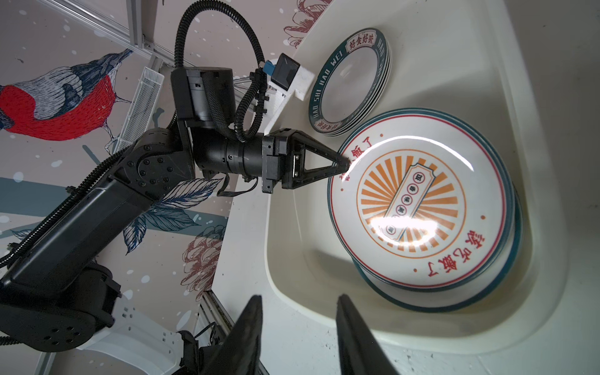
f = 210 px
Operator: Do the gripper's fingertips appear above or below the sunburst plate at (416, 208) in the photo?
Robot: Below.
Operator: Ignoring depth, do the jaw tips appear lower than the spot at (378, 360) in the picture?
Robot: No.
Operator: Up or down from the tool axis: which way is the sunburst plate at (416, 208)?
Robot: Down.
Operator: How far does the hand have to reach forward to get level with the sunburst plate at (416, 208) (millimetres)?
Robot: 129mm.
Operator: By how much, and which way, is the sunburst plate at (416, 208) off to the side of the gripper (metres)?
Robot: Right by 0.128m.
